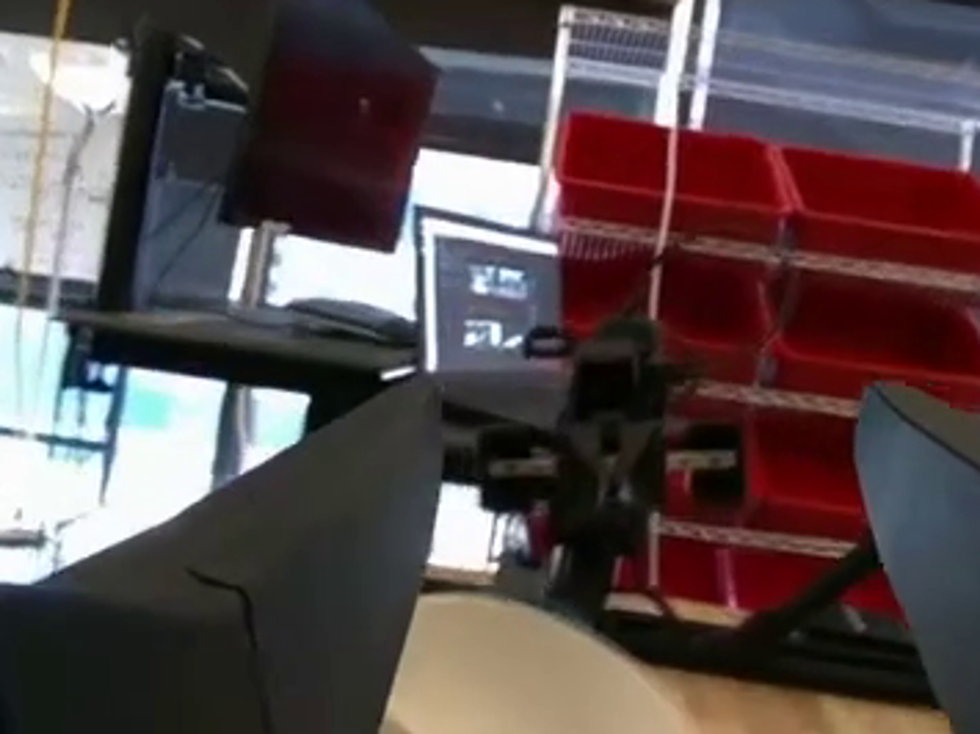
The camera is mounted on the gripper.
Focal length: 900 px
left-right and up-down from the gripper's centerline to the white bowl at (517, 691) (inches)	1 to the left, then 11 down
the white bowl at (517, 691) forward separation from the fingertips along the tool axis (inches)	9
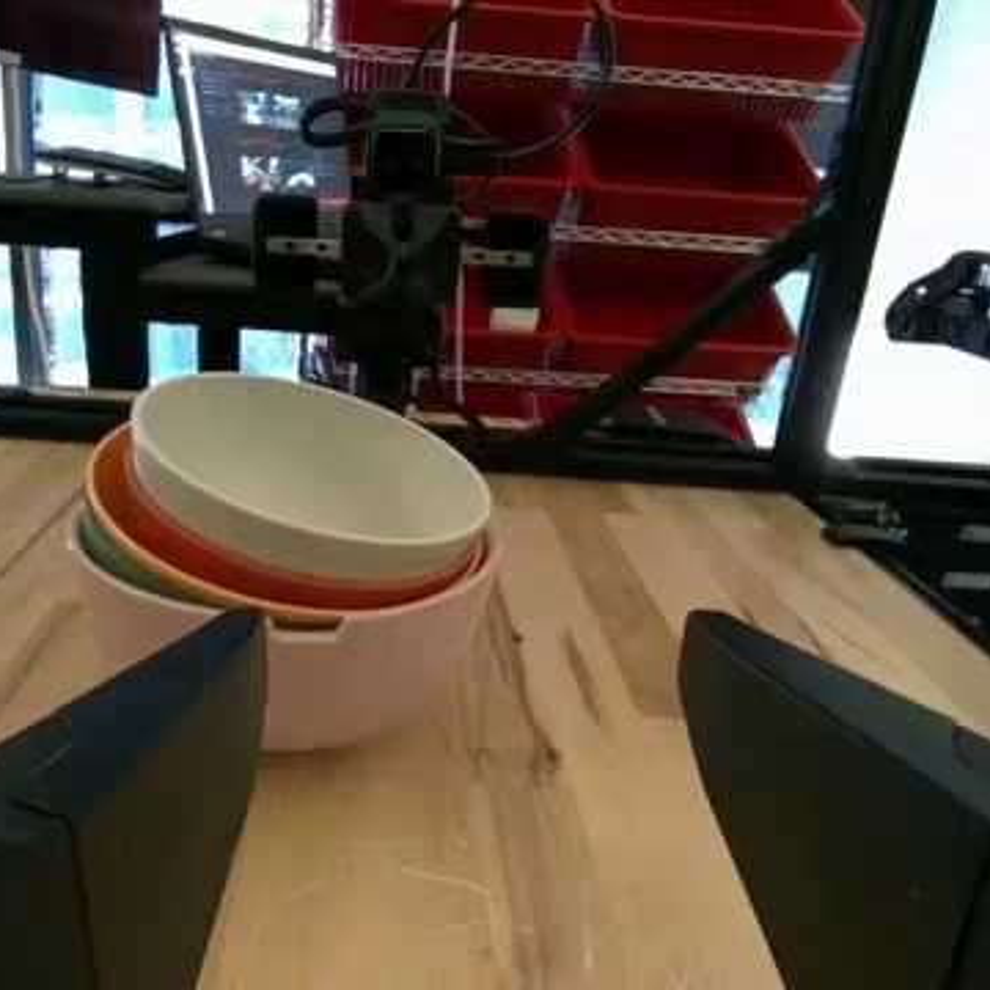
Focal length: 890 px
the white bowl at (284, 468) forward separation from the fingertips along the tool axis (inches)	12
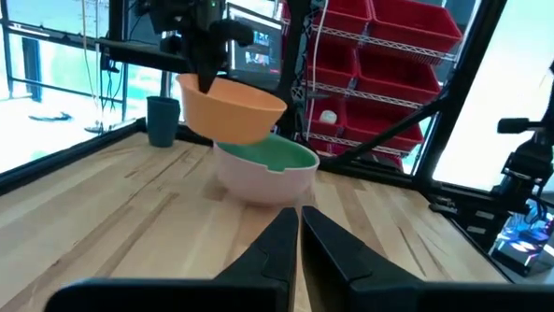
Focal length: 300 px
the orange bowl at (232, 115) forward separation from the fingertips along the tool axis (inches)	12
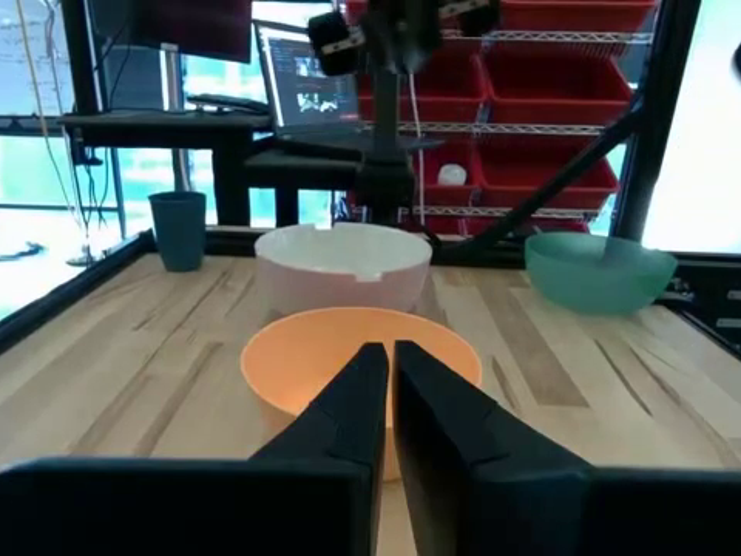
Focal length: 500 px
the orange bowl at (300, 349) forward separation from the fingertips along the tool axis (inches)	10
